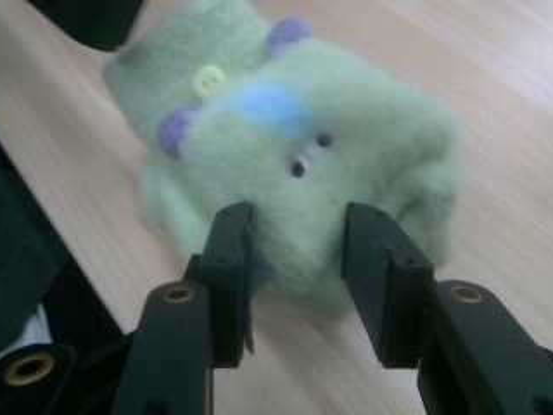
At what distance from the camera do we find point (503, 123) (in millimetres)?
165

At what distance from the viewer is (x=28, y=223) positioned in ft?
0.788

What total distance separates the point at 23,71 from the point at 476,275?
22.5cm

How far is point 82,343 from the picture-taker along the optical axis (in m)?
0.206

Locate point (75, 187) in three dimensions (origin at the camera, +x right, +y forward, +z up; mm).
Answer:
(-86, 157, 9)

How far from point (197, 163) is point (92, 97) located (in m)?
0.115

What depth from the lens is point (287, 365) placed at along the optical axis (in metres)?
0.127

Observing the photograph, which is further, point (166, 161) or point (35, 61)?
point (35, 61)

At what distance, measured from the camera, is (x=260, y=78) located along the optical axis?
9.5 centimetres

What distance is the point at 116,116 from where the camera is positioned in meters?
0.171

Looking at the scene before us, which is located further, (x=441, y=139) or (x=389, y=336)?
(x=441, y=139)

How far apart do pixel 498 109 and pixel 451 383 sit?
0.473 feet

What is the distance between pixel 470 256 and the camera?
0.464 ft

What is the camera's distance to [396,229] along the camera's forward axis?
82 millimetres

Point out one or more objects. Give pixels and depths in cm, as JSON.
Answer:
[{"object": "yellow button", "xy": [208, 82], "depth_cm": 9.8}, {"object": "soft toy", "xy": [296, 147], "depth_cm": 9.3}]

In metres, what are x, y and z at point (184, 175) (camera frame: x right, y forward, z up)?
(-0.024, 0.097, 0.008)

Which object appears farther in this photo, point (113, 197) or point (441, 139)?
point (113, 197)

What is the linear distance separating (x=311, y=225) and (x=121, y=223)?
9.2cm
